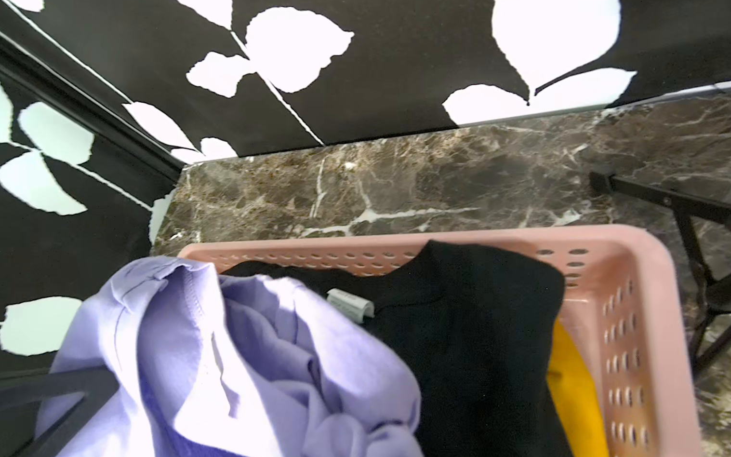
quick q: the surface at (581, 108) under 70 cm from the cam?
Yes.
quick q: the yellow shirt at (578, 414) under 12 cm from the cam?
No.
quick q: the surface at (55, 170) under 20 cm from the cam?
No.
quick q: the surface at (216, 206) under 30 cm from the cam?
No.
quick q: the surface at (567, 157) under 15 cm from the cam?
No.
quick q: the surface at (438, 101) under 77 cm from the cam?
Yes.
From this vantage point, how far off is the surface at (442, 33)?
26.7 cm.
